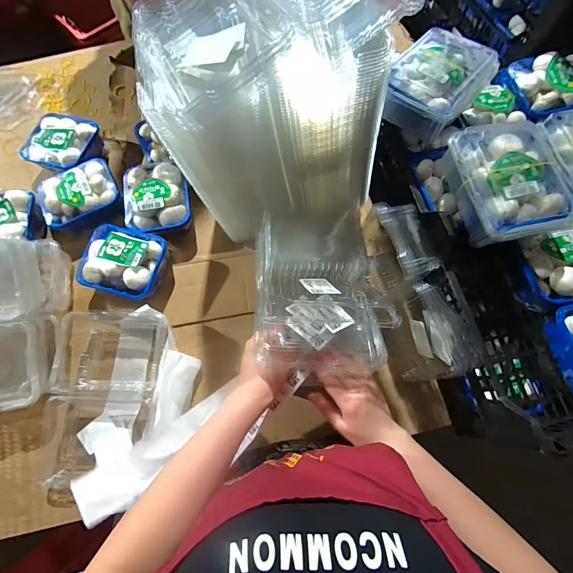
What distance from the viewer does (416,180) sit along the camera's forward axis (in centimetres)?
51.8

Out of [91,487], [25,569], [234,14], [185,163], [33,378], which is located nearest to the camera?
[234,14]

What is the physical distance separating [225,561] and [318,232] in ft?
1.885

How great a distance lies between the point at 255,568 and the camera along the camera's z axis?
0.600ft

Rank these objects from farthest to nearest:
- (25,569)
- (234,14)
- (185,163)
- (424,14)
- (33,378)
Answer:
(424,14), (25,569), (33,378), (185,163), (234,14)

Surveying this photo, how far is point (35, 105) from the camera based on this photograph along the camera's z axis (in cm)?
76.5

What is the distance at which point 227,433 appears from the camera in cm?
36.5

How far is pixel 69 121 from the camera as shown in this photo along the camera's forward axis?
2.214 feet

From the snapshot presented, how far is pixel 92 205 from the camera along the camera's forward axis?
2.024 ft

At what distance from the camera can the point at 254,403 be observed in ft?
1.256

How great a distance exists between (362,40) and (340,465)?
1.440 feet

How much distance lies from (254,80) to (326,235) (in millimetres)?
376

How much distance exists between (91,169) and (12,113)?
1.186 ft

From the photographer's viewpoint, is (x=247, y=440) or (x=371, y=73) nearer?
(x=371, y=73)

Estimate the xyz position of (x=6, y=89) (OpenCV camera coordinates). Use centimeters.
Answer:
(-67.6, -47.5, 77.4)

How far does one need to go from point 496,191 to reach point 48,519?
82.0 cm

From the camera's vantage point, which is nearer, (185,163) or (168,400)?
(185,163)

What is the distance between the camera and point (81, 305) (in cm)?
63.0

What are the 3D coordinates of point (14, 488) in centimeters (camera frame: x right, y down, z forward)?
(-44.2, 32.8, 52.1)

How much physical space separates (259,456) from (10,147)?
0.872 m

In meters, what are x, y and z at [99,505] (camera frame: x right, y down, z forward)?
(-0.262, 0.308, 0.450)

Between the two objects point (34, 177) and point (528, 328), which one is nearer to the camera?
point (528, 328)

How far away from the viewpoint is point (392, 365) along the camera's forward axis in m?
0.587
